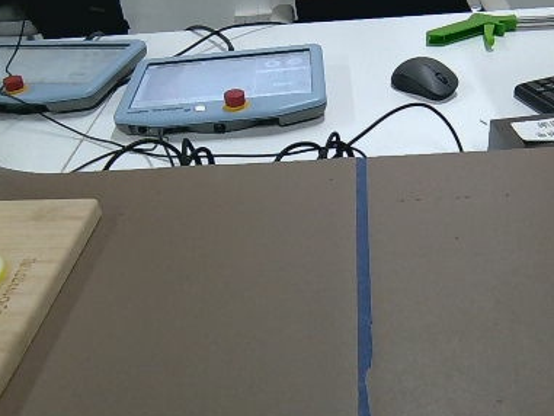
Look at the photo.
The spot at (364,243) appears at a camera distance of 53.6 cm.
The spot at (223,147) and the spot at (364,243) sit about 40.1 cm from each other.
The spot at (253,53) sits 108.9 cm from the camera.
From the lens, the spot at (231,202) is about 60.8 cm away.
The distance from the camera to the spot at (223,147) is 89.6 cm.
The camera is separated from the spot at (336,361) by 43.6 cm.
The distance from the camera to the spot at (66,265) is 53.7 cm.
